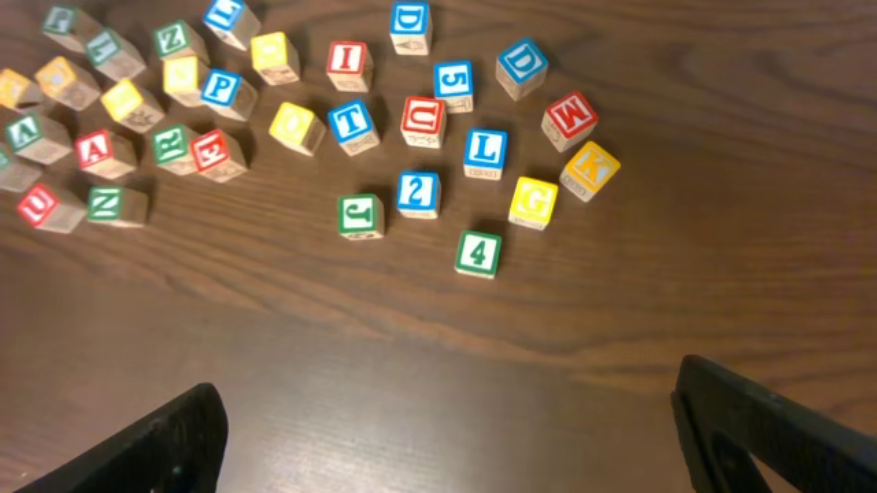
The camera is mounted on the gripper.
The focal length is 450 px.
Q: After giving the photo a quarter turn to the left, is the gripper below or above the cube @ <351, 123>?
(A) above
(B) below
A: A
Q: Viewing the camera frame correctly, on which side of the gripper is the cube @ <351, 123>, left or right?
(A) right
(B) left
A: B
